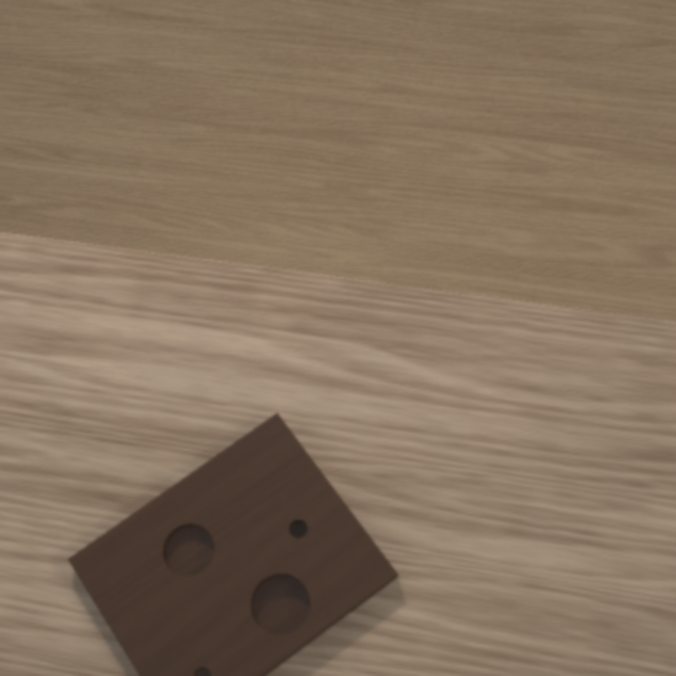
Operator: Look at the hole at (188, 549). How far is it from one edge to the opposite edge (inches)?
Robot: 0.9
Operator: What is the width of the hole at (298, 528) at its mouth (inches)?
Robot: 0.3
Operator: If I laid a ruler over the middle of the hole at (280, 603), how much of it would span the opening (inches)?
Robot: 1.0
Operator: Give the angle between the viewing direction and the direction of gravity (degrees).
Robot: 24
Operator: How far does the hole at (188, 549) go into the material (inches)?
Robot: 0.2
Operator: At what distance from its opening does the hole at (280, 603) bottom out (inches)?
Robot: 0.3
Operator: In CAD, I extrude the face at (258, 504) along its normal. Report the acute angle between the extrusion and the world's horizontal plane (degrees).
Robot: 90
